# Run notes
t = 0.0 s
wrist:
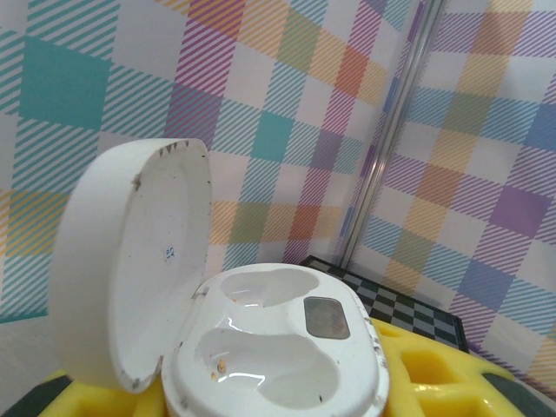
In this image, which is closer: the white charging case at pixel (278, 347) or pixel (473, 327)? The white charging case at pixel (278, 347)
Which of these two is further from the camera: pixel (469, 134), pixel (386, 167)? Pixel (386, 167)
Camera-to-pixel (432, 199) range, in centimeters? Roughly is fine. 84cm
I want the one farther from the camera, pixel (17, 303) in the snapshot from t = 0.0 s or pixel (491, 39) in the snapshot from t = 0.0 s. Pixel (491, 39) in the snapshot from t = 0.0 s
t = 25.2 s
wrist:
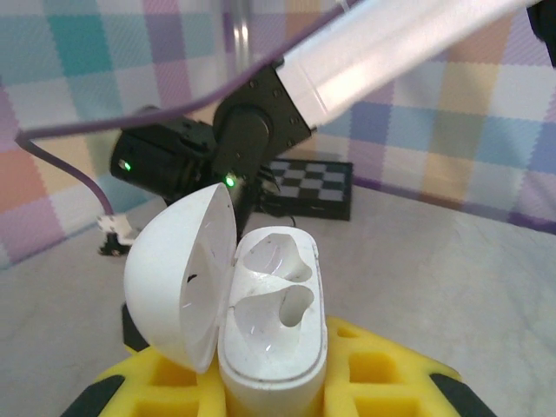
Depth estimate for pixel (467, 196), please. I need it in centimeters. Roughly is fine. 70cm
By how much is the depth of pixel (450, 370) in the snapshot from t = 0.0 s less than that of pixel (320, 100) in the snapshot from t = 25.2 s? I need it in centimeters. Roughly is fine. 17cm
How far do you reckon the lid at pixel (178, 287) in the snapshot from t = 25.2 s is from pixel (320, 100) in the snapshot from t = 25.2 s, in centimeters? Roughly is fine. 21cm
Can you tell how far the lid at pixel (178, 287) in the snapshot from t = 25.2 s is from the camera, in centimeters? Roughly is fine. 5cm
